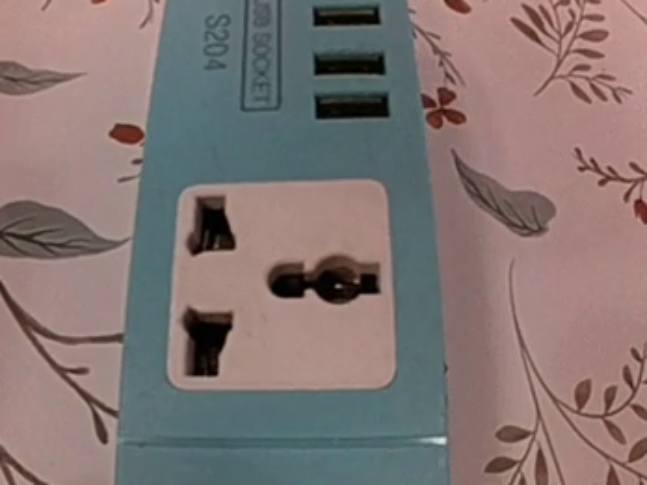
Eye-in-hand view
1. For this image, determine the depth of the strip seen at (279, 311). Answer in m.
approximately 0.09 m
2. From where this photo was taken, how far away is the point at (644, 279) (m)?
approximately 0.14 m
3. Is the point at (603, 188) more remote from the camera than the point at (242, 106)? Write 1 for yes and 0 for no.
1
4. Which object, the point at (391, 10) or the point at (567, 99), has more distance to the camera?
the point at (567, 99)
5. How far apart, point to point, are the strip seen at (279, 311) and the point at (218, 214) (m)?
approximately 0.02 m
6. distance camera the point at (218, 214)
Answer in m.
approximately 0.10 m
